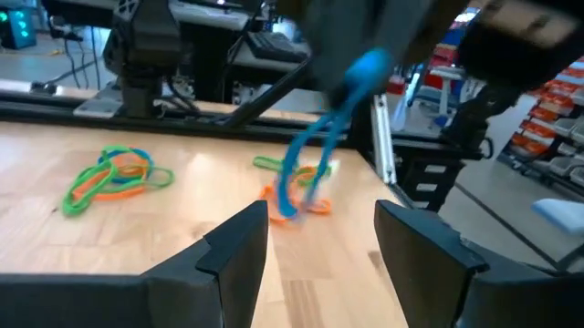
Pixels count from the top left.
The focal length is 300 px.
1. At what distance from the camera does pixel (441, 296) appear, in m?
Roughly 0.067 meters.
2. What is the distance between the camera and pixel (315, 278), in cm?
Roughly 25.5 centimeters.
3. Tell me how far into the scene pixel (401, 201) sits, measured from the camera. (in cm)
Roughly 39.8 centimeters.
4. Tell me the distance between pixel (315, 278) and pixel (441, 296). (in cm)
Roughly 20.0 centimeters.
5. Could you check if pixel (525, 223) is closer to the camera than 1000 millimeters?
No.
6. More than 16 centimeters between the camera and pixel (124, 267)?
Yes.
